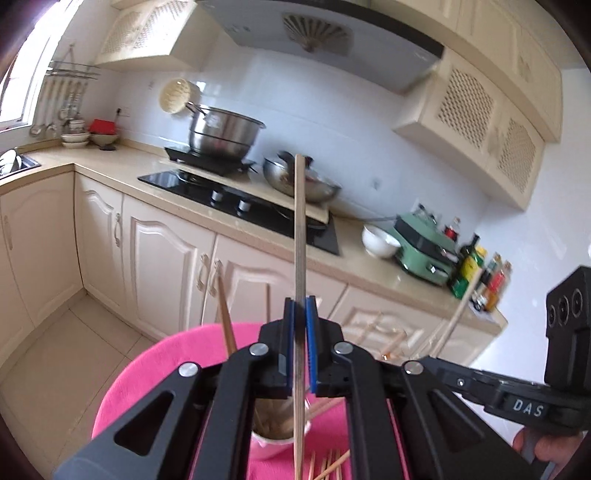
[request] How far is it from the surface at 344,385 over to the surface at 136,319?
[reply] about 1.145 m
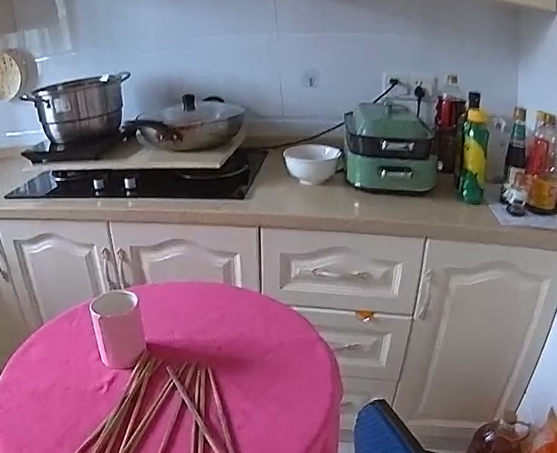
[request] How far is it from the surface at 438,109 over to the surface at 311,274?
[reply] about 0.652 m
